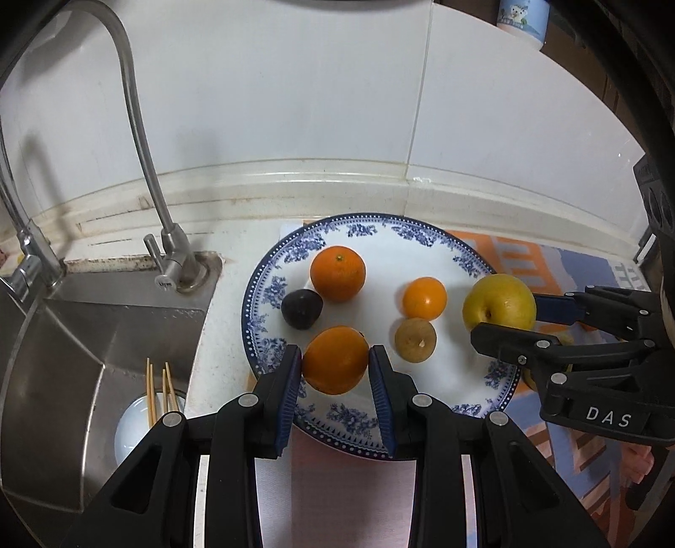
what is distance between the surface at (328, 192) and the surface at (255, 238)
3.4 inches

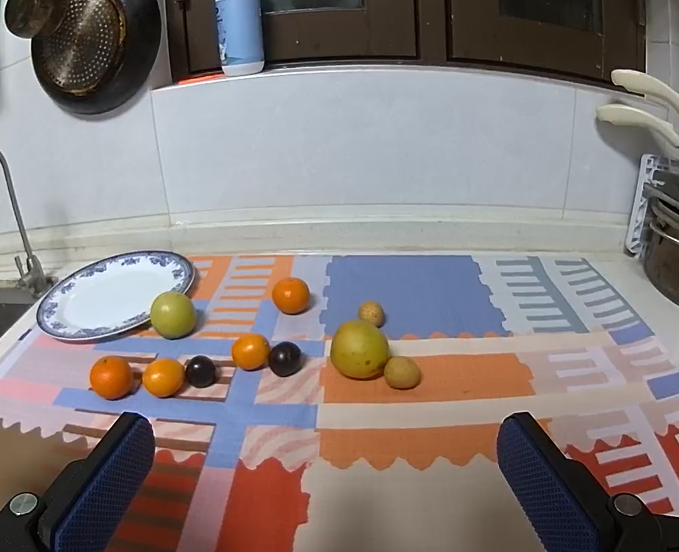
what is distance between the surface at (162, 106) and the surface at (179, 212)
6.3 inches

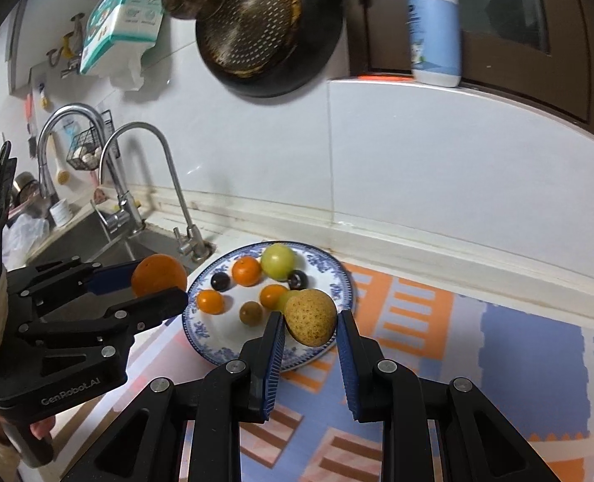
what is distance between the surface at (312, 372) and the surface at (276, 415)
2.3 inches

